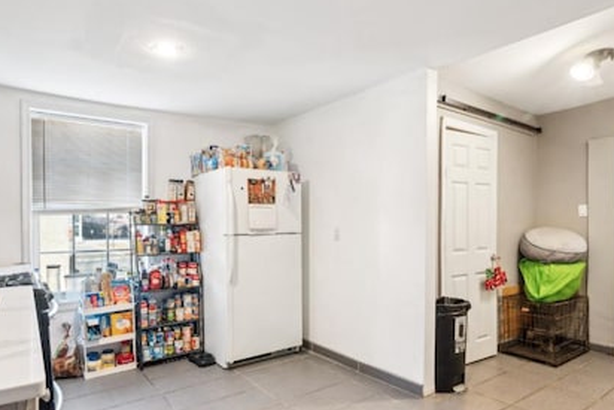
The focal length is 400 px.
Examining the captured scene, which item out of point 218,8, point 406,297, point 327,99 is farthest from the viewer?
point 327,99

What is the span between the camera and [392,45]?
8.29ft

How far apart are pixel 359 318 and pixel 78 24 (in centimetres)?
280

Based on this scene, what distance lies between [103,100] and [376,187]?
8.06 feet

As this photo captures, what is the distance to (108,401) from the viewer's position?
2.68m

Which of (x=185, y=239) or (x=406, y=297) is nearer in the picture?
(x=406, y=297)

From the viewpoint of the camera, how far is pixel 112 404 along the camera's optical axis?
263cm

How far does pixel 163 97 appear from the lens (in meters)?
3.42

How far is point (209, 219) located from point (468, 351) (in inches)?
102

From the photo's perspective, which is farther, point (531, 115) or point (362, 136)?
point (531, 115)

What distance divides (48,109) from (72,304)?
5.48ft

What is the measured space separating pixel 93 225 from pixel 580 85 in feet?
14.6

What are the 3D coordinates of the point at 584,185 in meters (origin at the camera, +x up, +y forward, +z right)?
(0.18, 4.06, 2.73)

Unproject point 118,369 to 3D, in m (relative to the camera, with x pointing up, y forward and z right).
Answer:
(-1.39, 3.25, -1.60)

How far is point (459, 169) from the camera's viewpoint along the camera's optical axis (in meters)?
3.52

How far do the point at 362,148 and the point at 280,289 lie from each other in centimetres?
146

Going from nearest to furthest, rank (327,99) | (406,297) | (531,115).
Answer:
(406,297)
(327,99)
(531,115)

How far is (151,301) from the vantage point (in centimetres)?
352

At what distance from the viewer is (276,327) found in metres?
3.59

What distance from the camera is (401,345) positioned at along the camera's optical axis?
296cm

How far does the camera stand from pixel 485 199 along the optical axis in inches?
146

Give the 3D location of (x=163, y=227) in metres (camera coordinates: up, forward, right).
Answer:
(-0.21, 3.66, -1.34)
